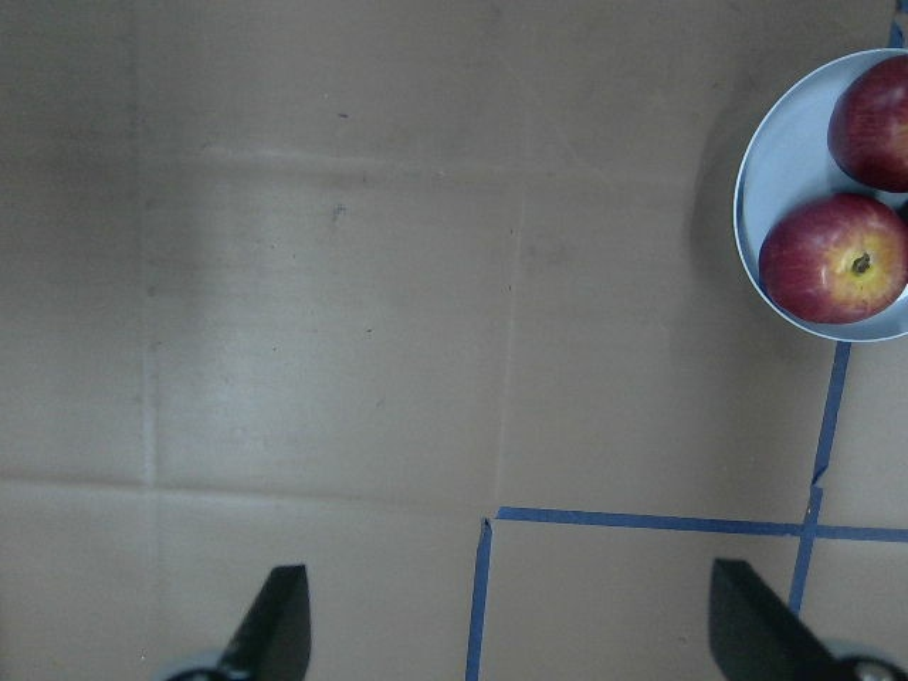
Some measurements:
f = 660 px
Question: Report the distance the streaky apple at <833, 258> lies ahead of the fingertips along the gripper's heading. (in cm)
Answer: 22.8 cm

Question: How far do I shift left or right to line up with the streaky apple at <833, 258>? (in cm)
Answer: right: 20.2 cm

